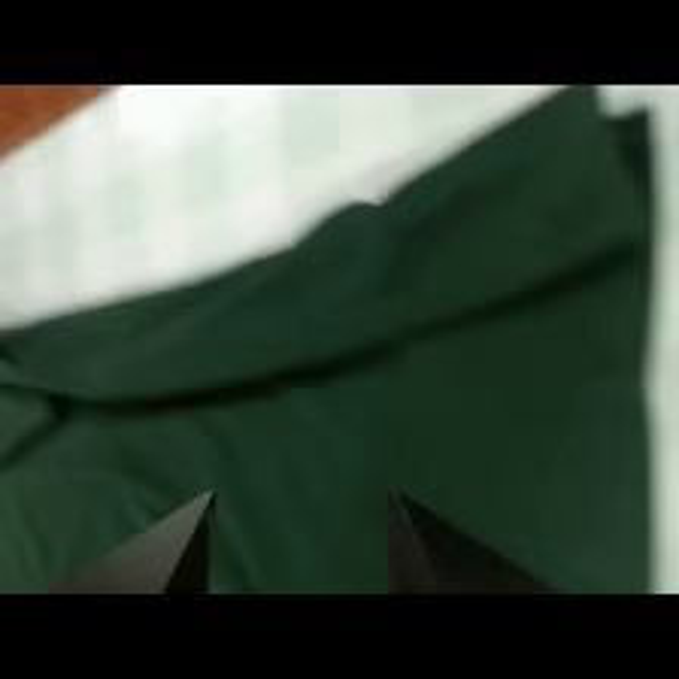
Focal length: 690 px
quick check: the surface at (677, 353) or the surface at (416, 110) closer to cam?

the surface at (677, 353)

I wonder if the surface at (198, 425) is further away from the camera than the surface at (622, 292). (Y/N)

Y

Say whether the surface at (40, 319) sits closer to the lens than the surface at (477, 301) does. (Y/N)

N

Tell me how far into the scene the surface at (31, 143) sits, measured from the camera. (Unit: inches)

20.9 in

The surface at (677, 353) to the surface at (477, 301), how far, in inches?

3.2 in

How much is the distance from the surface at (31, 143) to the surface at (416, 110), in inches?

13.2 in

